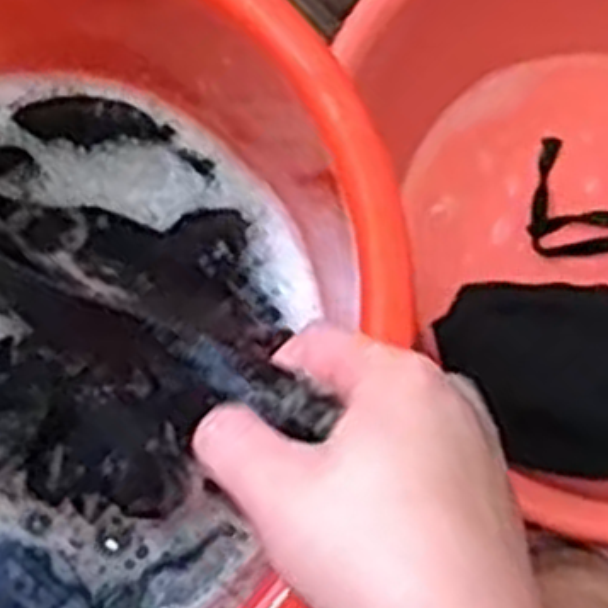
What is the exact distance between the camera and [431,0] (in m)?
0.742

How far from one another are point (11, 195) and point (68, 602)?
204 mm

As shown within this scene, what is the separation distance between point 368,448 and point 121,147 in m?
0.353

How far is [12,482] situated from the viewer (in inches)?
25.31

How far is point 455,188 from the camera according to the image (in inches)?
31.97

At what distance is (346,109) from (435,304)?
304 millimetres

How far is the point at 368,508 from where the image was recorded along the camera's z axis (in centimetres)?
34.9

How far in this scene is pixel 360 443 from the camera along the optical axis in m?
0.360

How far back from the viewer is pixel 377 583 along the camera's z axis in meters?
0.339

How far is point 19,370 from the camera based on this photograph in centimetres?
63.9

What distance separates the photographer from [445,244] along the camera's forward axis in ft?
2.655

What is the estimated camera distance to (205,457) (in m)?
0.382

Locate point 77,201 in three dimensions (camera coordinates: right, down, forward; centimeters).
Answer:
(-11.6, -5.2, 67.2)

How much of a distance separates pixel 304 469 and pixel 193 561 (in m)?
0.295

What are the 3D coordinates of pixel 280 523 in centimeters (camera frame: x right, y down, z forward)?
(-0.6, 6.0, 35.9)

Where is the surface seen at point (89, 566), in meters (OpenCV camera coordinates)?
(-0.104, 0.128, 0.641)

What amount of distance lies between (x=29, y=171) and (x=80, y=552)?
19.3 centimetres
